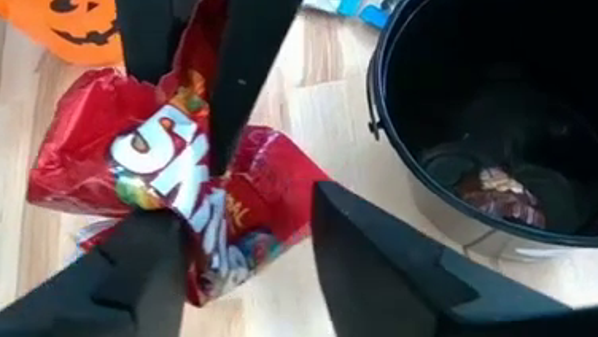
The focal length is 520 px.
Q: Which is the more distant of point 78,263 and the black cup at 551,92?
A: black cup at 551,92
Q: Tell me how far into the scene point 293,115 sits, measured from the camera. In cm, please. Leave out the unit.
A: 36.8
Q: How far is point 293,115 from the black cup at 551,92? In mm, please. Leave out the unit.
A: 159
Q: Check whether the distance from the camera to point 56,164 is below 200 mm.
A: yes
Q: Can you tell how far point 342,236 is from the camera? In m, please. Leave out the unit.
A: 0.090
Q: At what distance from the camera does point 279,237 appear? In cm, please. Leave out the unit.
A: 11.5
